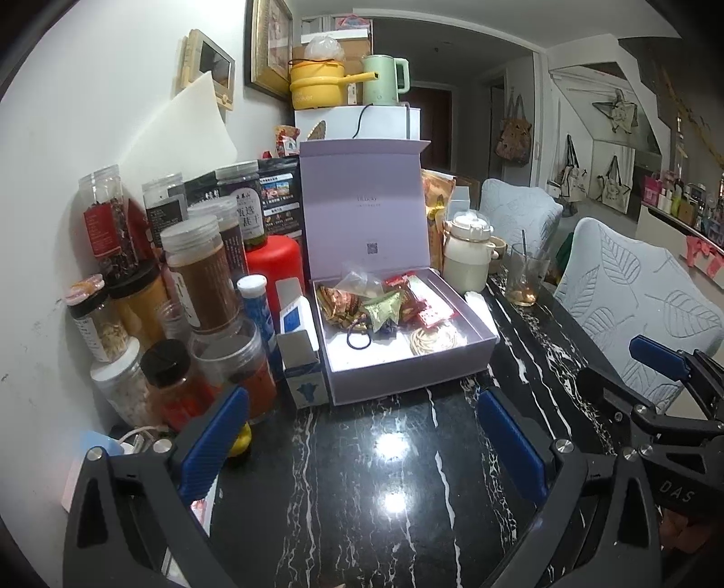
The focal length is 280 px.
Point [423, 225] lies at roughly 19.4 in from the camera.
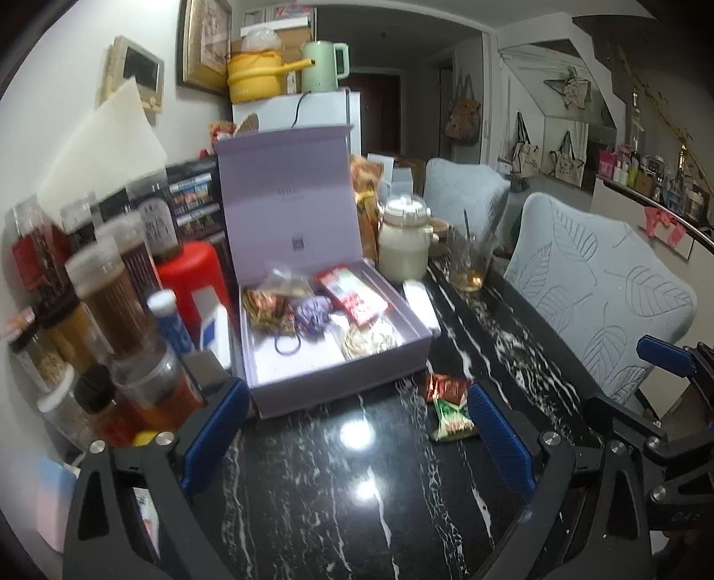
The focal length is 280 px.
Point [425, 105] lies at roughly 105.2 in from the camera.
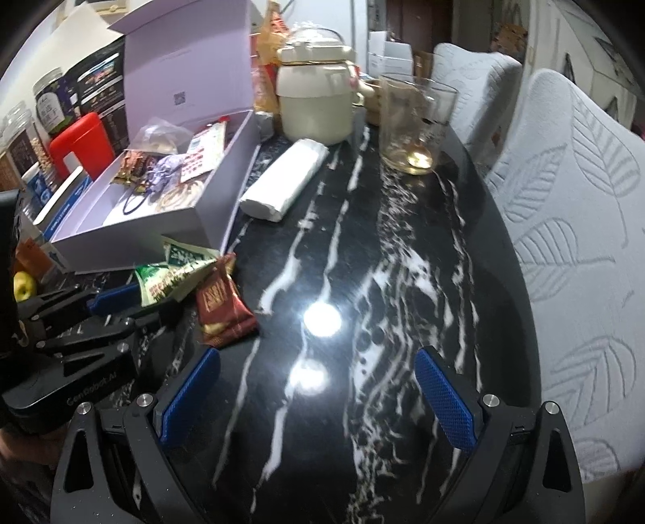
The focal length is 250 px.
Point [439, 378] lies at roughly 3.3 in from the camera.
